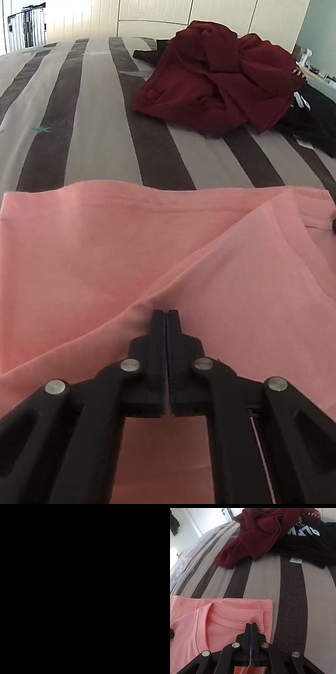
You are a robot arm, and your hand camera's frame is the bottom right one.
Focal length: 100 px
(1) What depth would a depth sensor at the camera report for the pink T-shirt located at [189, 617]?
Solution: Roughly 145mm.
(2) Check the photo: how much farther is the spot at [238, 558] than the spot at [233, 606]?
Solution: Something like 73mm.
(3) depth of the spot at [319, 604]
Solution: Estimated at 115mm.
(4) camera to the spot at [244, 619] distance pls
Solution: Roughly 122mm.
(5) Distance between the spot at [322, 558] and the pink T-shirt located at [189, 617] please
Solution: Roughly 283mm in a straight line.
